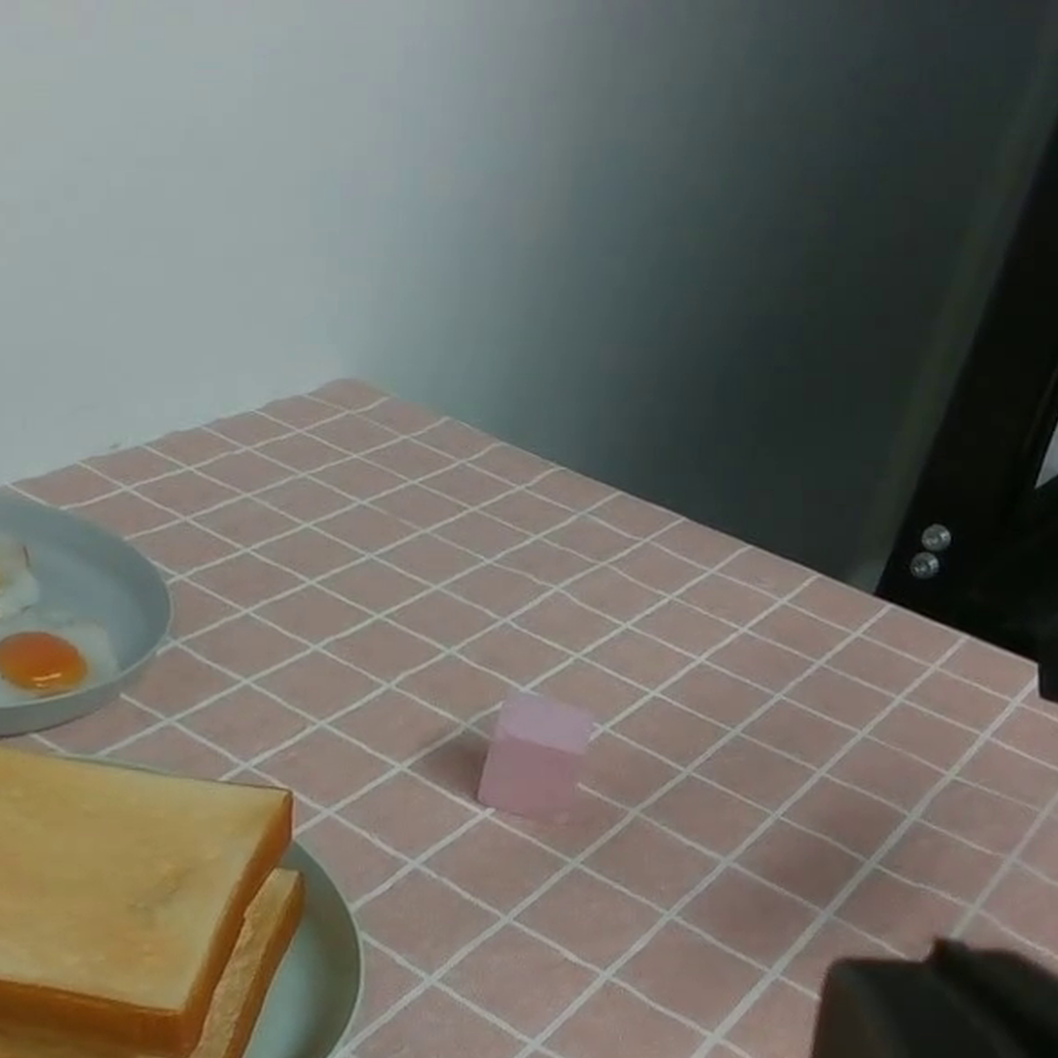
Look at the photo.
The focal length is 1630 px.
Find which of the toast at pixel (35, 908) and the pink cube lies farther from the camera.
The pink cube
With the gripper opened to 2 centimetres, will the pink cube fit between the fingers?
Nope
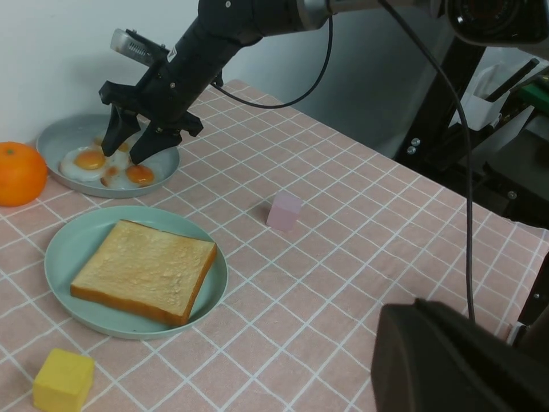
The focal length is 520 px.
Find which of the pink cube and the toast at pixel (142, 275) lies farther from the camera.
The pink cube
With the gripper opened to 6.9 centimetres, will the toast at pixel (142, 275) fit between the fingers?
Nope
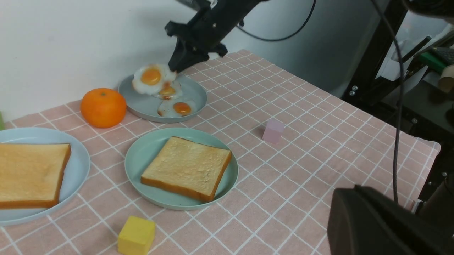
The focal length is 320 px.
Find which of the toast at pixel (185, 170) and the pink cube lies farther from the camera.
The pink cube
